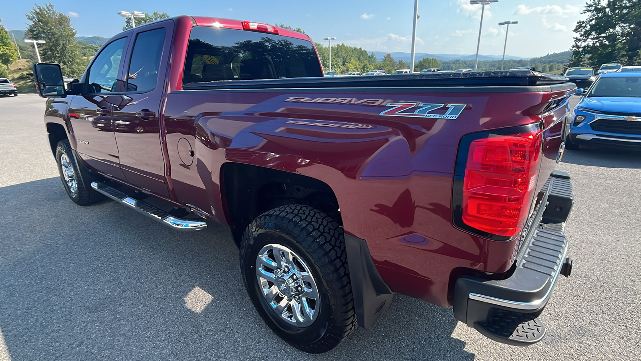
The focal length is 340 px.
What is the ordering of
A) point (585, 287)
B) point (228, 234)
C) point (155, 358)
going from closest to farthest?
point (155, 358)
point (585, 287)
point (228, 234)

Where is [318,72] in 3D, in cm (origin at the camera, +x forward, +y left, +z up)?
(405, 3, 127)

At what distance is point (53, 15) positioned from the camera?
4166cm

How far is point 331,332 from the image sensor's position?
195cm

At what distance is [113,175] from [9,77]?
67345 mm

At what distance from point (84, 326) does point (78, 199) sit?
2755 mm

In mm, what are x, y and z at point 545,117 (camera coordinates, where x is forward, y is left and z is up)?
(1465, -960, 269)

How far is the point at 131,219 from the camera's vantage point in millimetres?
4160

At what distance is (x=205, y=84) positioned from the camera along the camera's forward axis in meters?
2.60

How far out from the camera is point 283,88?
80.4 inches

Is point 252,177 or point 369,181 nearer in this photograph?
point 369,181

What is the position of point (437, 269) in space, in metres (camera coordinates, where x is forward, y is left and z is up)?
(1.54, -0.52, -0.40)

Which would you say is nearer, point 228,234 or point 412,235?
point 412,235

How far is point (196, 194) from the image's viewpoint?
2.69m

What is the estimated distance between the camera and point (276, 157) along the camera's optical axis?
6.43ft

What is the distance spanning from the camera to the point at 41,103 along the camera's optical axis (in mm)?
23812

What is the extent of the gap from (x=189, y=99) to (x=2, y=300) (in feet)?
7.04

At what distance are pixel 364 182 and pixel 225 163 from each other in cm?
110

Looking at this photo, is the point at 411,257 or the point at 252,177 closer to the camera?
the point at 411,257

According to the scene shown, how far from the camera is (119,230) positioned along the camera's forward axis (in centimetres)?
384

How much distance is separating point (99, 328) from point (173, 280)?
0.64m

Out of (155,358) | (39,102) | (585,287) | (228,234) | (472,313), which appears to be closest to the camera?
(472,313)

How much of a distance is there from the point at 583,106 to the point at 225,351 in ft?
25.7
